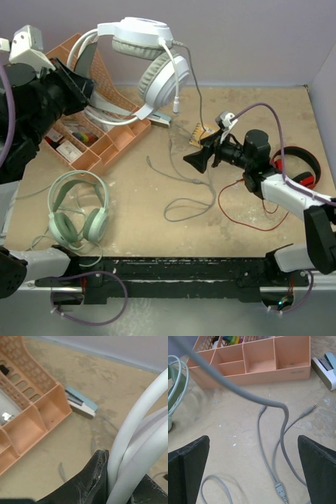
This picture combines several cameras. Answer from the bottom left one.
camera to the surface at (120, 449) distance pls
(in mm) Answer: Approximately 104mm.
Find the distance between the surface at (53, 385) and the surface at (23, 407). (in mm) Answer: I'd say 85mm.
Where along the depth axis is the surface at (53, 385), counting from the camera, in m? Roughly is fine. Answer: Maybe 0.60m.
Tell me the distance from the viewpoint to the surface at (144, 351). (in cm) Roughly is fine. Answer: Depth: 78cm.
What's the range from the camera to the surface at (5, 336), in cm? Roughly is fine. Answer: 61cm, roughly.
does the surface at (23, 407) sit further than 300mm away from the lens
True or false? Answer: True.
